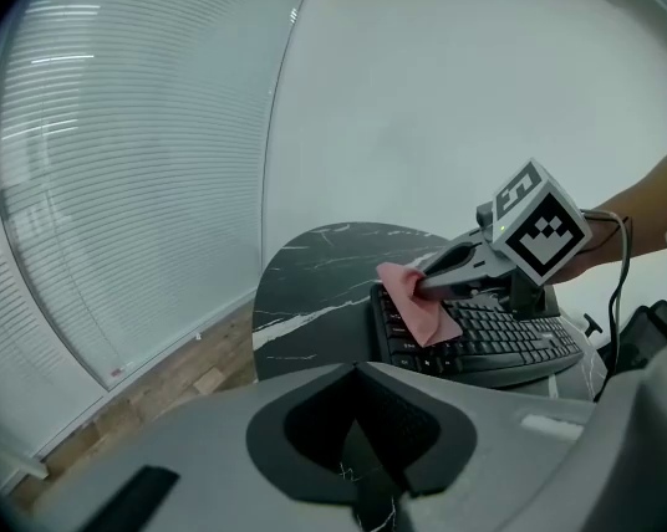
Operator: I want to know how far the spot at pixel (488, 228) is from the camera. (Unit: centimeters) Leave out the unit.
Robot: 15.3
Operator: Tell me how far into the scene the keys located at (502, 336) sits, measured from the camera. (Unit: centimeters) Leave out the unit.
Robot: 18.6
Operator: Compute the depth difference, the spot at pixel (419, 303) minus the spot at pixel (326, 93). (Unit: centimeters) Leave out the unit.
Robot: -49.7
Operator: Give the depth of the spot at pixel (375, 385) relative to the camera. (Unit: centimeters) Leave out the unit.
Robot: 8.2
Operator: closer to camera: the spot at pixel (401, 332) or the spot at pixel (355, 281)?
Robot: spot at pixel (401, 332)
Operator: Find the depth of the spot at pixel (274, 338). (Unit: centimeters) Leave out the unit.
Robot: 18.0
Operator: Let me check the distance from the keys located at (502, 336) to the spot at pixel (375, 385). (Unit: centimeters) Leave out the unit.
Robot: 23.4
